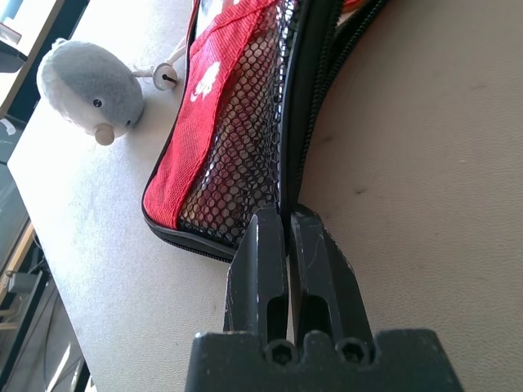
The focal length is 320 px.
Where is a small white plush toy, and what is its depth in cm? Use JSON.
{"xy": [88, 87], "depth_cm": 24.7}
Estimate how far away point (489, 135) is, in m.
0.10
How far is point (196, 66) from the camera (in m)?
0.17
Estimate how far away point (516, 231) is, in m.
0.09
